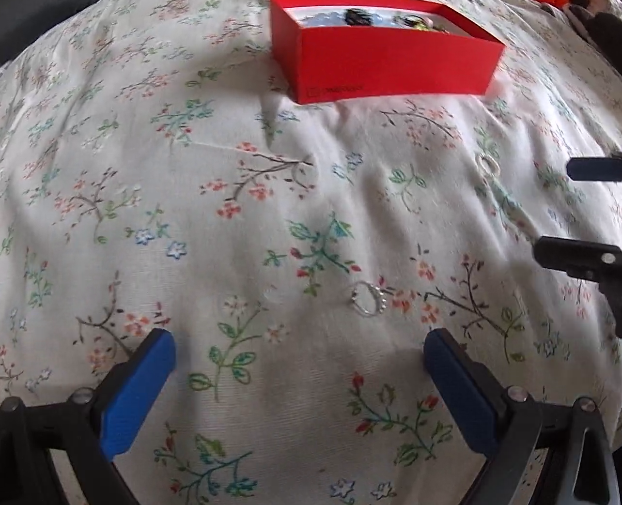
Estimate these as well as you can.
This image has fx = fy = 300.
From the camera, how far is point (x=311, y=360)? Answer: 11 cm
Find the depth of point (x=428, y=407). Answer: 10 cm
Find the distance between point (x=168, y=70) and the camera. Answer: 20 cm
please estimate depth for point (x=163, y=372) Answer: 9 cm
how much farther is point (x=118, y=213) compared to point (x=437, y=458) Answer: 4 cm
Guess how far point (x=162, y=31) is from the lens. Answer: 23 cm
